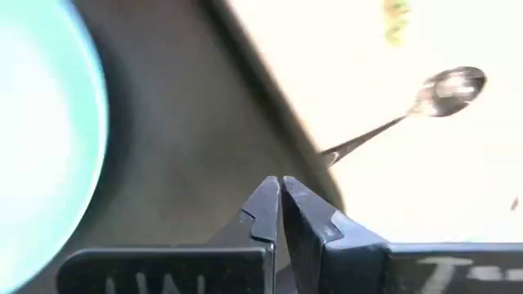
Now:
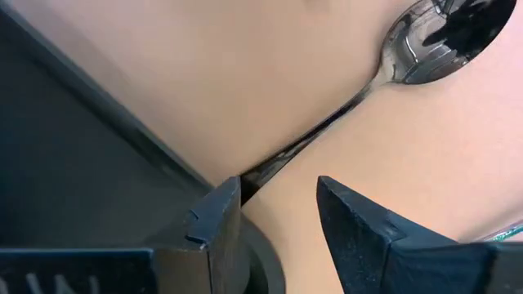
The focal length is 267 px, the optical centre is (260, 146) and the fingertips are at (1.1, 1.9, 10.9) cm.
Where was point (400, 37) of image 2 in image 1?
[433, 89]
